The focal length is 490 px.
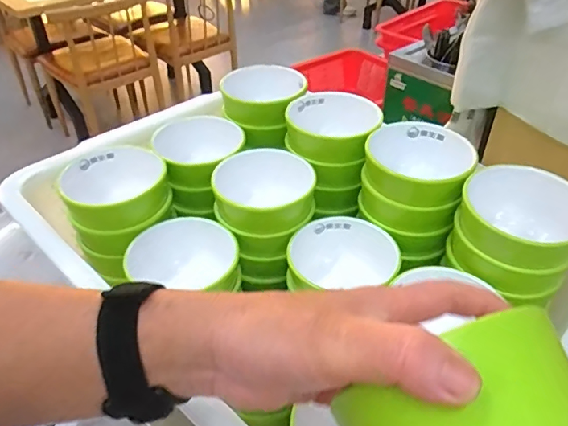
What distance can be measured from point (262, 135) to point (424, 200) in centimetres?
22.6

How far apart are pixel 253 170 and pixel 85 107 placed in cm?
235.6

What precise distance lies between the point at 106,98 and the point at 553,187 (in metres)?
2.587

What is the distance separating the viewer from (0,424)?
0.254 m

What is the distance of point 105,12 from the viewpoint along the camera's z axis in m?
2.372

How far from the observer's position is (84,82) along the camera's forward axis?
2234mm

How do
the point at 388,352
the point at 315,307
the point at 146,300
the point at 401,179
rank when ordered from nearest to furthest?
the point at 388,352 < the point at 315,307 < the point at 146,300 < the point at 401,179

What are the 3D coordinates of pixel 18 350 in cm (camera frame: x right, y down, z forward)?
(-12.8, 6.6, 23.7)

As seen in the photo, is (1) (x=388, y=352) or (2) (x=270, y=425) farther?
(2) (x=270, y=425)

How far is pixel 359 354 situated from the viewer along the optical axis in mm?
190

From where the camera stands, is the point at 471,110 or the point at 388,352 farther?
the point at 471,110

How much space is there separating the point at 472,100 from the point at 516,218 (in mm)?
170

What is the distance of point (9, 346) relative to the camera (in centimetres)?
23.7

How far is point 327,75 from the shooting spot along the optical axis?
1.204m

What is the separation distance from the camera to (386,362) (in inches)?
7.30

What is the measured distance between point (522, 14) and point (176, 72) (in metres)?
2.247

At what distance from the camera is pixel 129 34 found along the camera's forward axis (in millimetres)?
2350

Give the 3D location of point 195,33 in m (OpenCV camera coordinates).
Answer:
(-0.436, -0.889, 2.438)

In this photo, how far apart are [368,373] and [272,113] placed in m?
0.452

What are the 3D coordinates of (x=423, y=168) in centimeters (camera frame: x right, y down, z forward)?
(15.5, -4.9, 54.6)

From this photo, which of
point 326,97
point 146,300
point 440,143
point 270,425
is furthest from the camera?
point 326,97

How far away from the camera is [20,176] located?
0.547 m

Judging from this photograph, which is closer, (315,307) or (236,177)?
(315,307)
